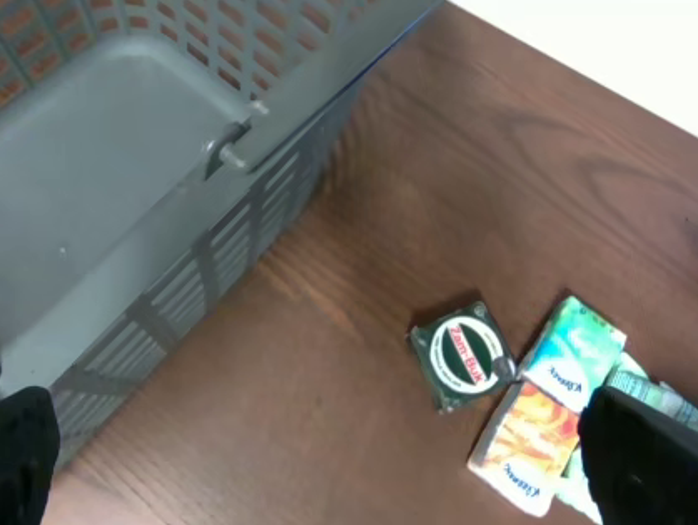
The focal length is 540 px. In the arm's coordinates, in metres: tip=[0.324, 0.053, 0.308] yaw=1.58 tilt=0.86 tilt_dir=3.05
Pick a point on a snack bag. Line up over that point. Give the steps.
Snack bag: at (528, 443)
Where the gripper would land: (261, 449)
Offset right in the image ≈ 0.183 m
Offset up in the image ≈ 0.004 m
Image right, in the arm's axes = (cos(yaw), sin(yaw)) = (cos(1.58), sin(1.58)) = (-0.009, 1.000)
Image up, in the arm's axes = (-sin(yaw), cos(yaw)) = (-1.000, -0.009)
Move = offset right × image right + offset up × image up = 0.183 × (-0.009, 1.000) + 0.004 × (-1.000, -0.009) = (-0.006, 0.183) m
Goal = tip + move = (0.324, 0.053) + (-0.006, 0.183) = (0.318, 0.236) m
Distance to move = √((-0.006)² + 0.183²) = 0.183 m
Lined up before the move (within 0.02 m)? 0.183 ≥ 0.02, so no
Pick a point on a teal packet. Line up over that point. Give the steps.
Teal packet: at (568, 363)
Where the gripper would land: (261, 449)
Offset right in the image ≈ 0.221 m
Offset up in the image ≈ 0.059 m
Image right, in the arm's axes = (cos(yaw), sin(yaw)) = (cos(1.58), sin(1.58)) = (-0.009, 1.000)
Image up, in the arm's axes = (-sin(yaw), cos(yaw)) = (-1.000, -0.009)
Move = offset right × image right + offset up × image up = 0.221 × (-0.009, 1.000) + 0.059 × (-1.000, -0.009) = (-0.061, 0.220) m
Goal = tip + move = (0.324, 0.053) + (-0.061, 0.220) = (0.263, 0.273) m
Distance to move = √((-0.061)² + 0.220²) = 0.228 m
Lined up before the move (within 0.02 m)? 0.228 ≥ 0.02, so no
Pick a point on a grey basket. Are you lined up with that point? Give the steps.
Grey basket: at (67, 87)
Where the gripper would land: (261, 449)
Offset right in the image ≈ -0.175 m
Offset up in the image ≈ 0.277 m
Image right, in the arm's axes = (cos(yaw), sin(yaw)) = (cos(1.58), sin(1.58)) = (-0.009, 1.000)
Image up, in the arm's axes = (-sin(yaw), cos(yaw)) = (-1.000, -0.009)
Move = offset right × image right + offset up × image up = -0.175 × (-0.009, 1.000) + 0.277 × (-1.000, -0.009) = (-0.275, -0.177) m
Goal = tip + move = (0.324, 0.053) + (-0.275, -0.177) = (0.049, -0.124) m
Distance to move = √((-0.275)² + (-0.177)²) = 0.327 m
Lined up (within 0.02 m)? 0.327 ≥ 0.02, so no
